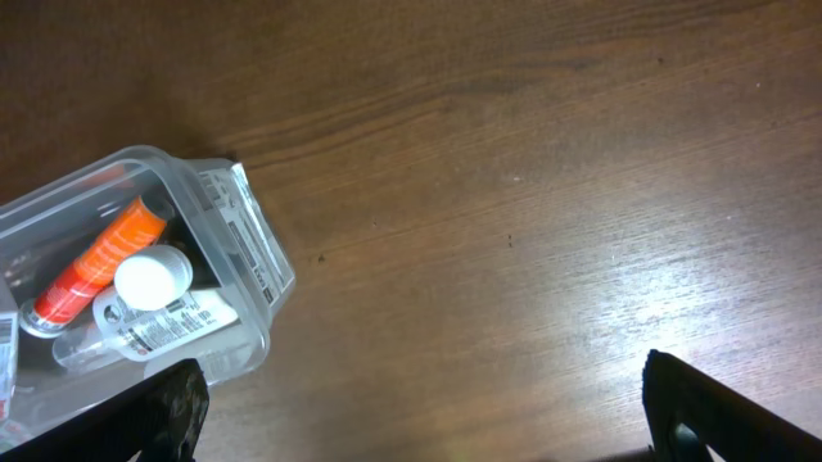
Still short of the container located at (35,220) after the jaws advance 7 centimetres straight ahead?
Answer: yes
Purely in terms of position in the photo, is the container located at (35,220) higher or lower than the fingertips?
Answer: higher
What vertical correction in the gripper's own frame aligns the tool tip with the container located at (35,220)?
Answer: down by 2.4 centimetres
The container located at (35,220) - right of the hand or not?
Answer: no
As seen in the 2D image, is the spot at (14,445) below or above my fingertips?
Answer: below
